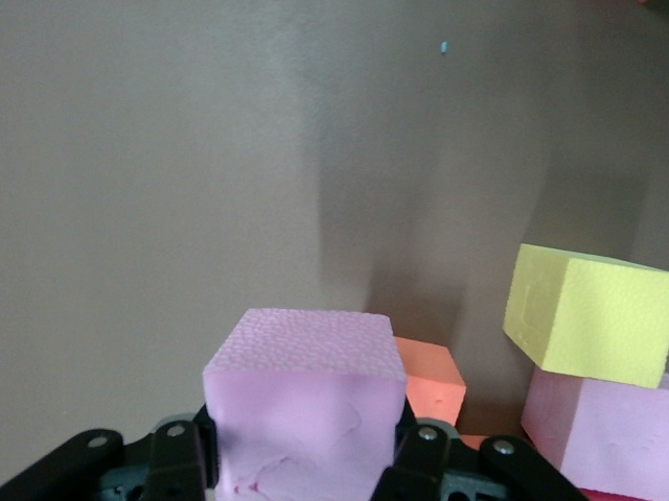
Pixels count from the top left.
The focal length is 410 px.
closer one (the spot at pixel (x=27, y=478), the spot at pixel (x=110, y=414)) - The spot at pixel (x=27, y=478).
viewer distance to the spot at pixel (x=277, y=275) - 270 millimeters.
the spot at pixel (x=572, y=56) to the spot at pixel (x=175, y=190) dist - 258 millimeters.
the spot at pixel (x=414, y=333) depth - 269 millimeters.
